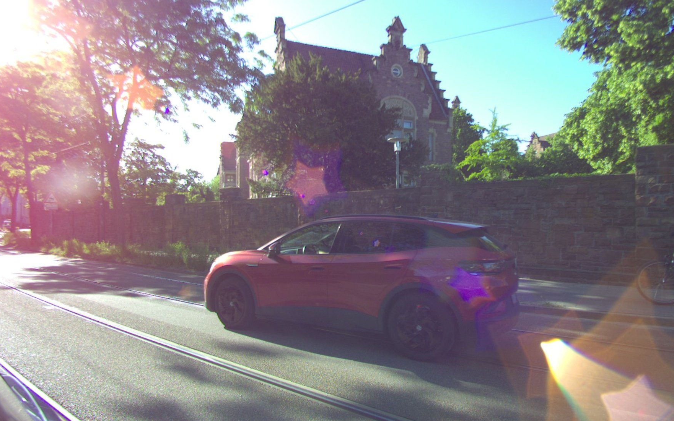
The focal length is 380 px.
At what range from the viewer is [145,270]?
12926 mm

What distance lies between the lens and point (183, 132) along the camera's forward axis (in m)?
20.0

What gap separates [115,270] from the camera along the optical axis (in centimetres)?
1322

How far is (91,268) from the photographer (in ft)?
45.1

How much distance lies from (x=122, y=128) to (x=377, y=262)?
14.0 metres

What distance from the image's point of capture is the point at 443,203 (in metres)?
10.2

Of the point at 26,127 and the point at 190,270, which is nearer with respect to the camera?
the point at 190,270

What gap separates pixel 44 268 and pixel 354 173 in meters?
13.1

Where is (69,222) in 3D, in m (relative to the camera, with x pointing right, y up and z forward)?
(-19.92, -0.91, 28.56)

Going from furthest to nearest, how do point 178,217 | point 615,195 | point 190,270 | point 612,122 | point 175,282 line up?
point 178,217 > point 612,122 > point 190,270 > point 175,282 > point 615,195

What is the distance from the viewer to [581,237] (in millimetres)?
8308

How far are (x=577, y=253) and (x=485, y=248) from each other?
2.81 feet

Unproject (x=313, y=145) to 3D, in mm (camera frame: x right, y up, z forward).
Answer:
(-1090, 3013, 18199)

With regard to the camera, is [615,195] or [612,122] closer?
[615,195]

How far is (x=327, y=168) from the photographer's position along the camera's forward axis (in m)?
22.0

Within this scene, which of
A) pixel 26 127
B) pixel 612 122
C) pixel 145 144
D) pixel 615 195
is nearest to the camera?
pixel 615 195

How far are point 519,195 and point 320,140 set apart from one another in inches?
421

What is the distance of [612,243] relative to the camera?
7.96 m

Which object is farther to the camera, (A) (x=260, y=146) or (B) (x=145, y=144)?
(B) (x=145, y=144)

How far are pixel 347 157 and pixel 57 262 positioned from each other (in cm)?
1396

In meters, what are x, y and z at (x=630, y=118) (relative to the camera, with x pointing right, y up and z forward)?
(10.63, 3.24, 13.82)

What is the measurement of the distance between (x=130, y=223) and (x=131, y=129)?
333 inches

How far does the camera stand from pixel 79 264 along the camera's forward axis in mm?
15098
